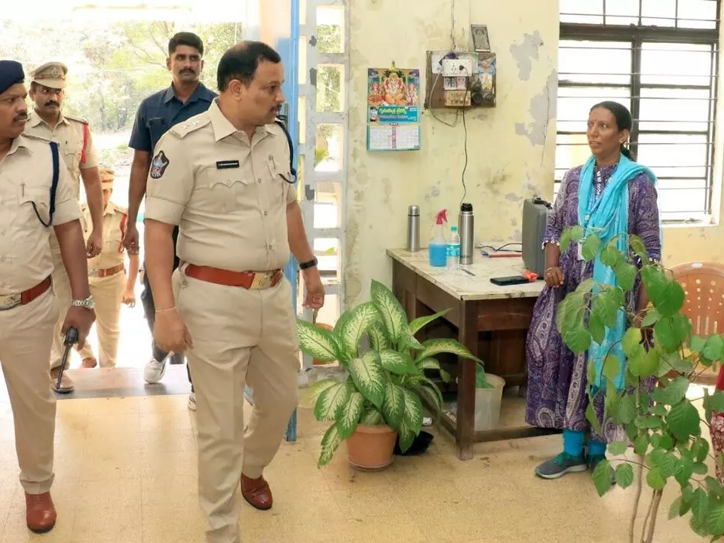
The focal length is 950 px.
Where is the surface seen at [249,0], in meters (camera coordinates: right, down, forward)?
(-0.61, -1.48, 5.19)

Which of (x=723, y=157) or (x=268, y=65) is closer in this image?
(x=268, y=65)

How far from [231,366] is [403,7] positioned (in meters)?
2.60

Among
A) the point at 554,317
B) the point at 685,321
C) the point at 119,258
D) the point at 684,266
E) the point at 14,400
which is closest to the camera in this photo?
the point at 685,321

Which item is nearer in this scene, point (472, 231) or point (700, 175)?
point (472, 231)

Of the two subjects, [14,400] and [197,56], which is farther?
[197,56]

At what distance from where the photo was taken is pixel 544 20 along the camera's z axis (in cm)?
505

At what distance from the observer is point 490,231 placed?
5157mm

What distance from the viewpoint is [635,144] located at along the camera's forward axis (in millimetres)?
6025

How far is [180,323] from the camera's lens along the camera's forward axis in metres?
2.83

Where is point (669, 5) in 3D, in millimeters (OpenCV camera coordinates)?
(1914, -1656, 5910)

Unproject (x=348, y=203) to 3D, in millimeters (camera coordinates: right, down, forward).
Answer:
(-69, -355, 4958)

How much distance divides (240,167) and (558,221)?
1.49 metres

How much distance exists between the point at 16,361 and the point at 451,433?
1.95 m

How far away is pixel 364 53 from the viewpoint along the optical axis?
486 centimetres

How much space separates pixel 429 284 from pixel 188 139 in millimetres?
1842

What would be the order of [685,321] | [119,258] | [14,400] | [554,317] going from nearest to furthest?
[685,321], [14,400], [554,317], [119,258]

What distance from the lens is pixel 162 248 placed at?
2860 mm

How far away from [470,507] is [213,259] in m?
1.42

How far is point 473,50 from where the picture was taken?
4963mm

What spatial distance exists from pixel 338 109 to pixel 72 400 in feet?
6.63

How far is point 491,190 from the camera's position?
511 cm

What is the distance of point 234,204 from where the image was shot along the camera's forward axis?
2930 mm
